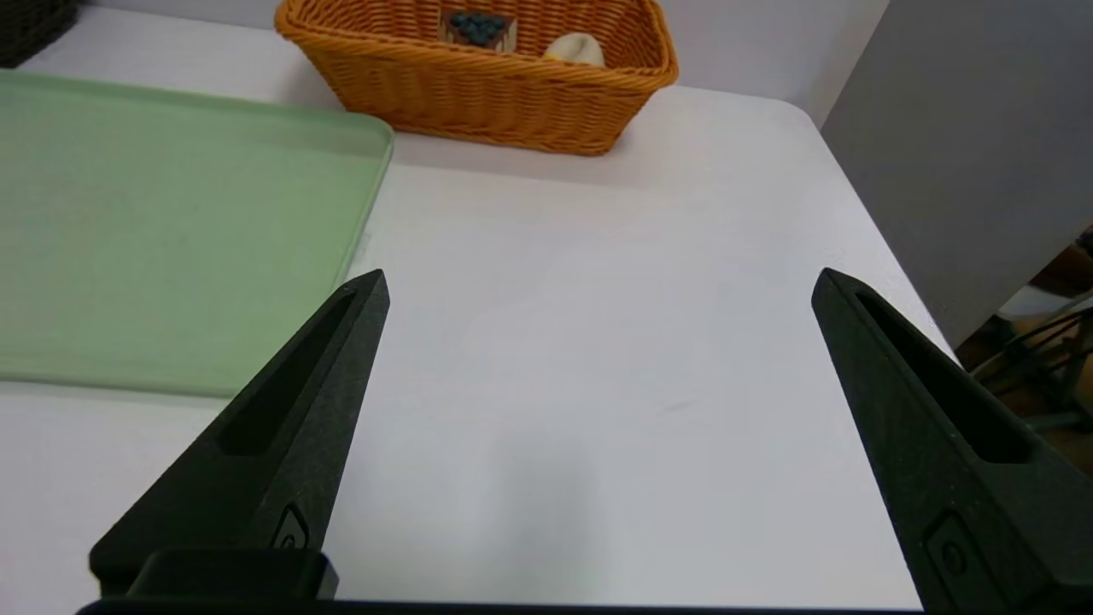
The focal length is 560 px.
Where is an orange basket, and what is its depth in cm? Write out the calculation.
Pixel: (446, 90)
Edge pixels: (324, 77), (676, 77)
Size in the image = 676 - 324 = 352 px
Real size ~ 25.6 cm
Distance = focal length * real size / size in the image = 560 * 25.6 / 352 = 40.7 cm
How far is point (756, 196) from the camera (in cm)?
46.4
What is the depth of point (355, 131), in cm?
44.1
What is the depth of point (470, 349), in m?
0.317
